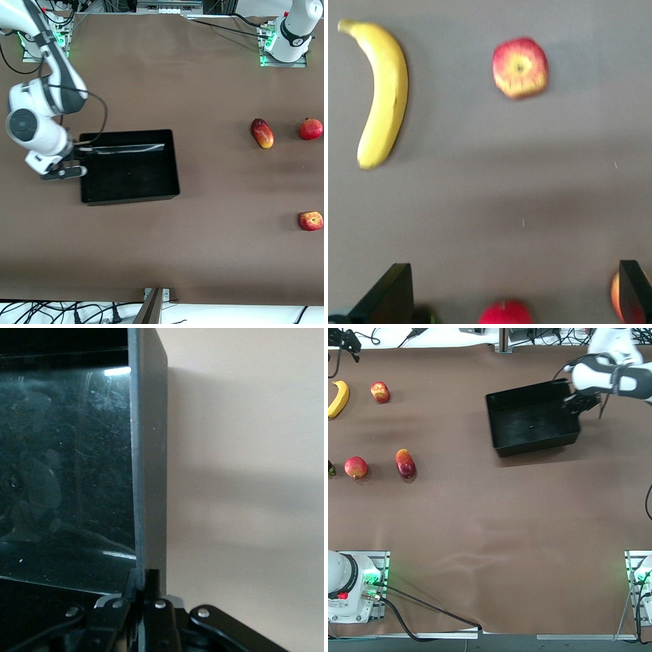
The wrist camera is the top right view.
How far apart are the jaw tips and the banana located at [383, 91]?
348 mm.
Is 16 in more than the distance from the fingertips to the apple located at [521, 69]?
Yep.
